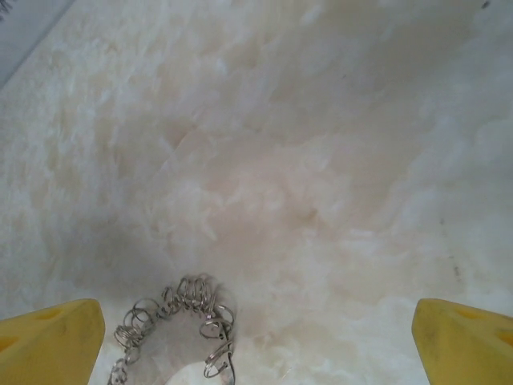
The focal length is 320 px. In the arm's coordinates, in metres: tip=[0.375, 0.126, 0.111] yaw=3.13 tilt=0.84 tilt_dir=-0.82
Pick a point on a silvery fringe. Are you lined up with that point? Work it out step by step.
Silvery fringe: at (184, 305)
Going straight down, the gripper lands at: (368, 277)
Offset right in the picture ≈ -0.148 m
Offset up in the picture ≈ -0.034 m
Picture right, in the arm's axes = (cos(yaw), sin(yaw)) = (cos(3.13), sin(3.13)) = (-1.000, 0.012)
Picture up, in the arm's axes = (-sin(yaw), cos(yaw)) = (-0.012, -1.000)
Move = offset right × picture right + offset up × picture up = -0.148 × (-1.000, 0.012) + (-0.034) × (-0.012, -1.000) = (0.148, 0.032) m
Goal = tip + move = (0.375, 0.126) + (0.148, 0.032) = (0.523, 0.158) m
Distance to move = √(0.148² + 0.032²) = 0.151 m
Lined up (within 0.02 m)? 0.151 ≥ 0.02, so no
